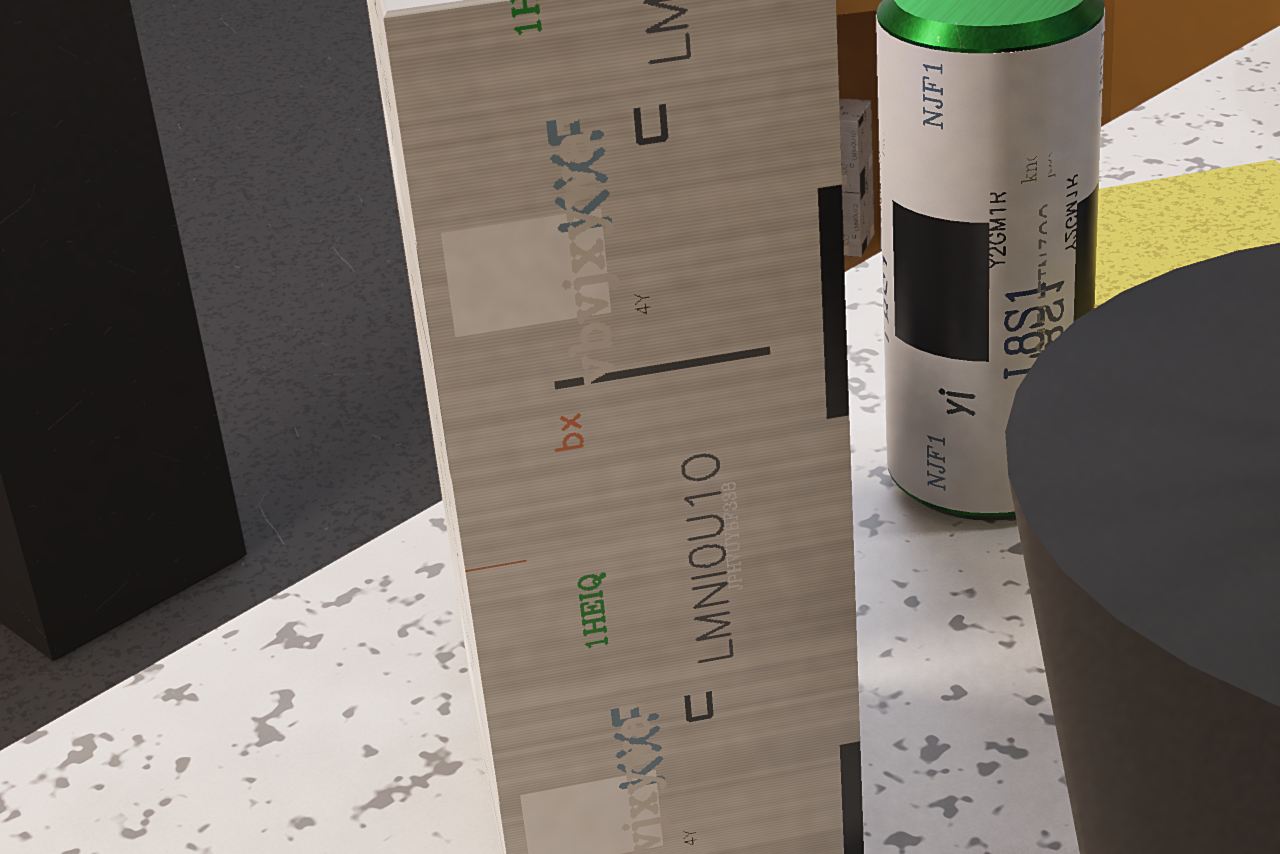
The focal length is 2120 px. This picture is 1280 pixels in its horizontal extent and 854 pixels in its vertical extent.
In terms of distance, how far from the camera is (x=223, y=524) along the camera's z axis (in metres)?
1.93

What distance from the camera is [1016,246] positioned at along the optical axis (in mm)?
501

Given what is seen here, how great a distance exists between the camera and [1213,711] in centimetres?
27.6

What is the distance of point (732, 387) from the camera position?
1.199 feet

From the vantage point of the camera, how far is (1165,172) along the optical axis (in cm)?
71.7

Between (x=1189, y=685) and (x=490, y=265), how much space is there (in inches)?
5.22

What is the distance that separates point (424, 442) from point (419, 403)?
0.08 m

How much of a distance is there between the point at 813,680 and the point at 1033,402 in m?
0.09

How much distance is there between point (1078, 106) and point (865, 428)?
131 millimetres

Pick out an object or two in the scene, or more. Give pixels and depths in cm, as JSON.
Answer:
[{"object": "can", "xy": [980, 224], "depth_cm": 49.9}]

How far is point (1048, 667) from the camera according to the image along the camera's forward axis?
328 millimetres

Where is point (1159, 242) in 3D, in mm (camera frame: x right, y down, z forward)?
(152, -54, 619)

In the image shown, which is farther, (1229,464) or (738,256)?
(738,256)

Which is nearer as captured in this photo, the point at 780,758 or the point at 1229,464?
the point at 1229,464

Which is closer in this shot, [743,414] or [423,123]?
[423,123]

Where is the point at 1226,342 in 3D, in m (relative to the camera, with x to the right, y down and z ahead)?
(0.096, -0.014, 0.346)

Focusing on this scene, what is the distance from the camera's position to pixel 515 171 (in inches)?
13.31

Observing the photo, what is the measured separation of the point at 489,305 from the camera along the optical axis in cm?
34.9
